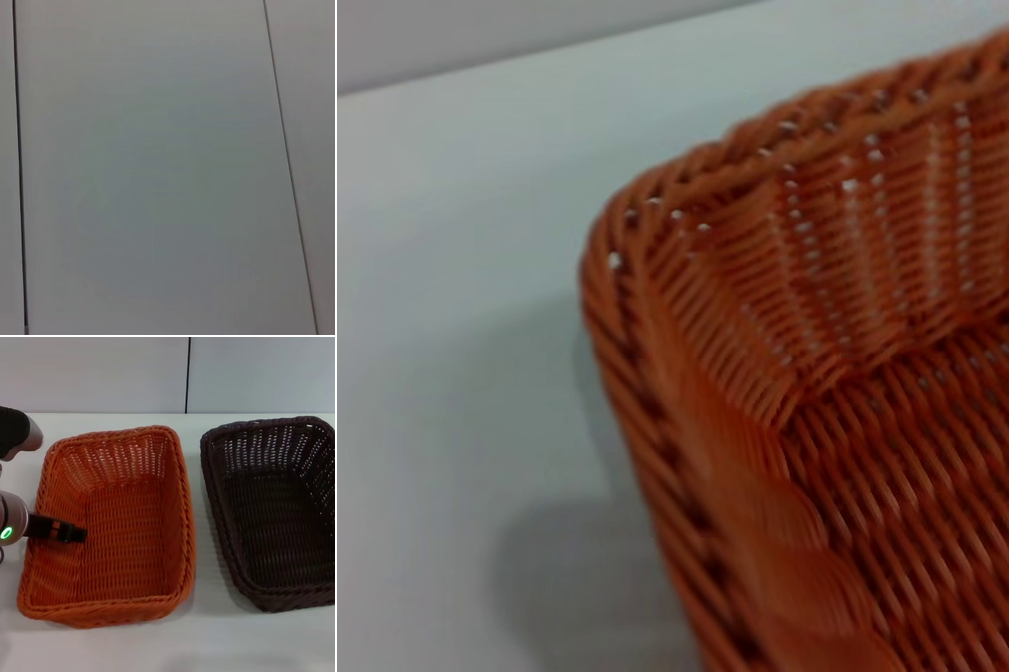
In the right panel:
If you measured from the camera, would the spot at (756, 27) or the pale desk at (389, 351) be closer?
Answer:
The pale desk at (389, 351).
the depth at the spot at (441, 509)?
Answer:
28.7 cm.
How far back from the lens is the spot at (611, 556)?
Answer:
27.9 cm.
